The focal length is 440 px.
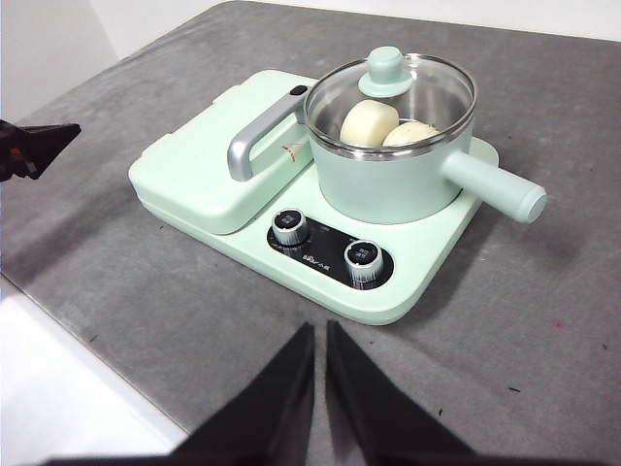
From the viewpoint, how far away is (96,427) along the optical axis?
1.268 ft

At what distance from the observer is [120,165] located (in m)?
0.661

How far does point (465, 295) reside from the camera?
416mm

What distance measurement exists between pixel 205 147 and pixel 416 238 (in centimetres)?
25.8

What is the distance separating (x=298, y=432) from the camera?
92 millimetres

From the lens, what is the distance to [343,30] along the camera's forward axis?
854 mm

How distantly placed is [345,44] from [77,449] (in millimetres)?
737

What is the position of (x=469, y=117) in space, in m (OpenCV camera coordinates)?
(0.128, -0.096, 0.372)

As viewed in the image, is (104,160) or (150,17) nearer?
(104,160)

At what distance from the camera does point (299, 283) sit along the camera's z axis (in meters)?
0.394

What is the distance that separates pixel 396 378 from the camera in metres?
0.373

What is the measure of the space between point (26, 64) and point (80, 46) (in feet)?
0.587

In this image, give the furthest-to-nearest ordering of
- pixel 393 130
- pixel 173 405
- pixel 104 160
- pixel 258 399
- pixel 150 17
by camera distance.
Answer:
pixel 150 17, pixel 104 160, pixel 393 130, pixel 173 405, pixel 258 399

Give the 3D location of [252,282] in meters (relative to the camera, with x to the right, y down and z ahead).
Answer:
(-0.070, 0.055, 0.467)

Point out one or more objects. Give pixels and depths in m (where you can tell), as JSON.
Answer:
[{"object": "small steamer", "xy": [393, 165], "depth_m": 0.366}, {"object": "glass lid", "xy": [393, 92]}]

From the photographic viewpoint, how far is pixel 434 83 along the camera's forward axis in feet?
1.414

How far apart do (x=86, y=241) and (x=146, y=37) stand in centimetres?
106.0

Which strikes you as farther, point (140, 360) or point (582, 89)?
point (582, 89)
